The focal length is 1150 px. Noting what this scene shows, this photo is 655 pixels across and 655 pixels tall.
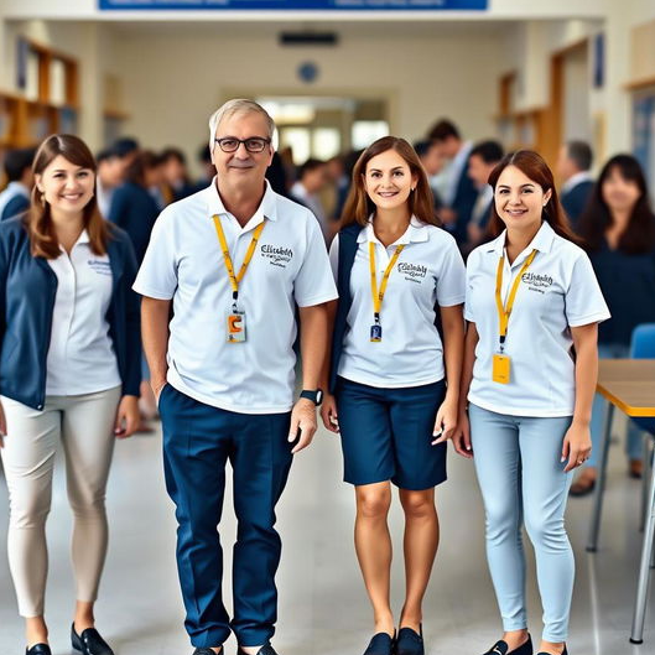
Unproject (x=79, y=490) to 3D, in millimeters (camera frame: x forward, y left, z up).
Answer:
(3110, 671, -443)

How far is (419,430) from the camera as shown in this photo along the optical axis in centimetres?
305

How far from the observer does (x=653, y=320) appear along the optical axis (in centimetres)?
482

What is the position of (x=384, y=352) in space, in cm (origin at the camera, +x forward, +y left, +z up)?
(299, -15, -6)

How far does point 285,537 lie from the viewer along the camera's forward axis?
4.38 meters

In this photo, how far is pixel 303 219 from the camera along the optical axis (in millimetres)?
2874

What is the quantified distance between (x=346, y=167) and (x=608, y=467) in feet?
8.81

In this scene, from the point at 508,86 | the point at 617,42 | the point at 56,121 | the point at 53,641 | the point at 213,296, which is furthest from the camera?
the point at 508,86

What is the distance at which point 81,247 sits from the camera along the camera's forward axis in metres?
3.04

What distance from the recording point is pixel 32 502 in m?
2.99

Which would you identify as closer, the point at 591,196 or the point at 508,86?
the point at 591,196

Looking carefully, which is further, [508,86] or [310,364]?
[508,86]

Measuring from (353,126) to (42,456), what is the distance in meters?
12.5

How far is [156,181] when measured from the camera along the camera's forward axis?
8.33m

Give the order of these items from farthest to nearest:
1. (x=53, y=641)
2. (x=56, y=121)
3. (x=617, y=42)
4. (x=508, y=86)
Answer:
(x=508, y=86)
(x=56, y=121)
(x=617, y=42)
(x=53, y=641)

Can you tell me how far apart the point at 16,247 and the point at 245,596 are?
3.57 feet

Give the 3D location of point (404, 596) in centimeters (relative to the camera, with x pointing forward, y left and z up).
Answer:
(373, -25, -87)

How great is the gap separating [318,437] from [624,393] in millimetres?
2934

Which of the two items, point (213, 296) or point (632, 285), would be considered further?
point (632, 285)

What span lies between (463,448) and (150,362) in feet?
2.90

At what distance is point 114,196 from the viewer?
601 centimetres

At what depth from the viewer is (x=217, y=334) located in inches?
109

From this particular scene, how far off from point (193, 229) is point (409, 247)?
0.58 meters
